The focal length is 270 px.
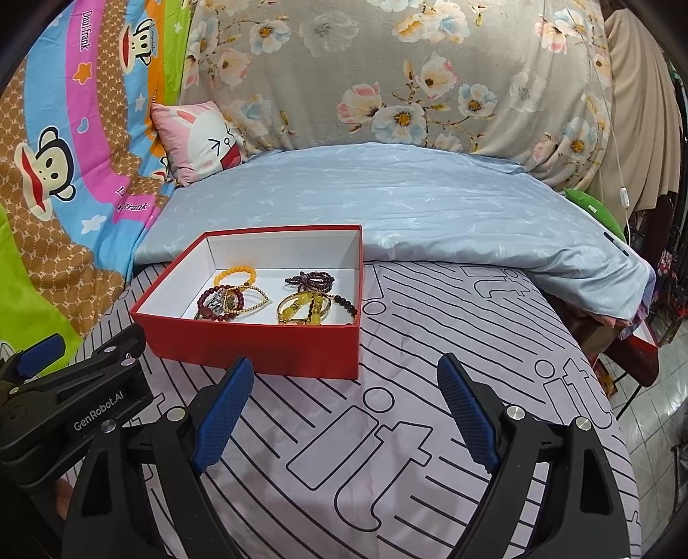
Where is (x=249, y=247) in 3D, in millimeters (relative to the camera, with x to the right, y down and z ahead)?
(-135, -58, 355)

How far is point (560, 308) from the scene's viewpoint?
1.224 ft

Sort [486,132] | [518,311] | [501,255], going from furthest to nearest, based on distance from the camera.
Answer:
1. [486,132]
2. [501,255]
3. [518,311]

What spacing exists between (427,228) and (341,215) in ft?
0.47

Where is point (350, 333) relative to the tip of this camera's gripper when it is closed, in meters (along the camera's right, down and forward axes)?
(0.002, -0.005, 0.059)

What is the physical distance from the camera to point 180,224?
44.9cm

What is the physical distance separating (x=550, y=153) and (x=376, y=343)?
1152 mm

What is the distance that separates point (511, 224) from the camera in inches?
16.92

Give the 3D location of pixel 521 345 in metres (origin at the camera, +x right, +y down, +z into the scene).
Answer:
(0.189, 0.060, 0.237)

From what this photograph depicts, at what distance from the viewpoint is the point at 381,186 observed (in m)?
0.58

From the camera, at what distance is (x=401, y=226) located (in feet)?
1.29

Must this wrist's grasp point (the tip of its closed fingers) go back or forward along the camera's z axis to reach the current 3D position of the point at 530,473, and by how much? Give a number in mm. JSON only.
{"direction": "back", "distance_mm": 86}

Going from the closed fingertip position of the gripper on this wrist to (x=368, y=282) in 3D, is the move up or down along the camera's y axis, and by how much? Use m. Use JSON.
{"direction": "up", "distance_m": 0.045}

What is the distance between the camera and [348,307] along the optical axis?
29.4cm

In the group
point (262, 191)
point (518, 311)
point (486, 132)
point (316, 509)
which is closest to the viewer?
point (316, 509)

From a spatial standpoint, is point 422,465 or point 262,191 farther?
point 262,191

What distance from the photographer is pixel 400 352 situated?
0.25 meters

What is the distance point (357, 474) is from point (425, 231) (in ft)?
1.09

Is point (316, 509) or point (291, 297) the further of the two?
point (291, 297)

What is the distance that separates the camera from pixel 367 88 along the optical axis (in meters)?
0.81

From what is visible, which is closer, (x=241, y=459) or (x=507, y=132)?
(x=241, y=459)

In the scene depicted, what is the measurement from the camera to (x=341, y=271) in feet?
1.19

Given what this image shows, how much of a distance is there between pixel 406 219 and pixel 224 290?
295mm

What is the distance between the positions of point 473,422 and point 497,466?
0.02 m

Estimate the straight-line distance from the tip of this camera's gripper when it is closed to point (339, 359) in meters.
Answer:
0.08

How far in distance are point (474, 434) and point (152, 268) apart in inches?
20.06

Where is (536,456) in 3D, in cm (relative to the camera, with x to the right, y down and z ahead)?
(5.2, 4.6, 4.8)
